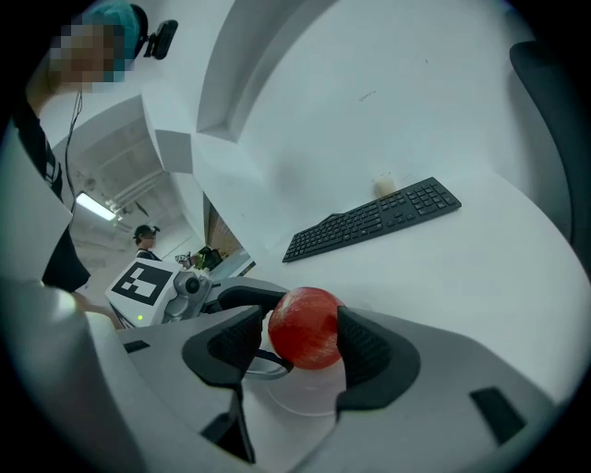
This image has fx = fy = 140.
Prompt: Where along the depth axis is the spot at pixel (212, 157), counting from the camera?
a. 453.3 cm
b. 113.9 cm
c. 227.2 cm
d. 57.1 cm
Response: d

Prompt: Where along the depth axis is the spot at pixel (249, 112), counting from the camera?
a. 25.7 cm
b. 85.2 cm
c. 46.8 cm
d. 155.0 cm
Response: c

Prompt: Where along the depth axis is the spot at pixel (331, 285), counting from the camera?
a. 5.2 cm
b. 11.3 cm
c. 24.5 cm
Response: c

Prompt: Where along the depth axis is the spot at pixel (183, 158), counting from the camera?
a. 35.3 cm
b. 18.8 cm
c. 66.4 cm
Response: c

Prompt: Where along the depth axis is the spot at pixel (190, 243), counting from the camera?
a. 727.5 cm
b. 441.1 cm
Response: b

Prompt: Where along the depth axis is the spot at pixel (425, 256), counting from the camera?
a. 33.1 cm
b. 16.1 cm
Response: b

